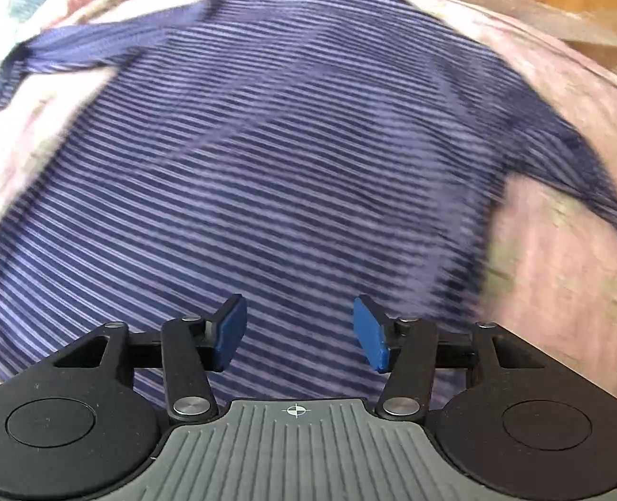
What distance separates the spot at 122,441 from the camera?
Around 0.049m
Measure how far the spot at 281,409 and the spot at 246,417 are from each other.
Around 0.007m
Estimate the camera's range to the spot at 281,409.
Around 0.062m
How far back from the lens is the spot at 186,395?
Around 0.064m
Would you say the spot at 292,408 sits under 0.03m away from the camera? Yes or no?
No
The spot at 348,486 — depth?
Around 0.045m
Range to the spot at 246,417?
Around 0.059m
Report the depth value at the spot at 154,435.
Around 0.052m
